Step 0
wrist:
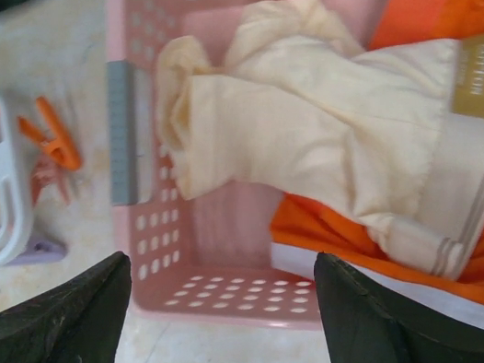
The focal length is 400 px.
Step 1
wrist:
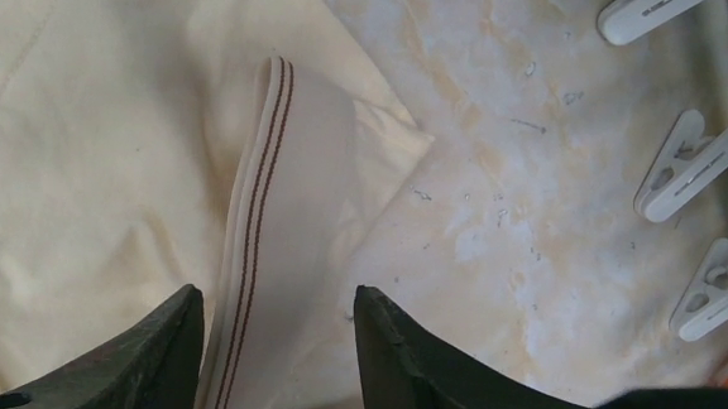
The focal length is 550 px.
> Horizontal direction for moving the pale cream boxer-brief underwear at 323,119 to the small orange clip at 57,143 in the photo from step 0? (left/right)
left
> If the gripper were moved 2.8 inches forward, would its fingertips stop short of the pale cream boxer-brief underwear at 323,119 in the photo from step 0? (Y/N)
Y
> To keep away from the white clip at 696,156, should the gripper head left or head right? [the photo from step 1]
left
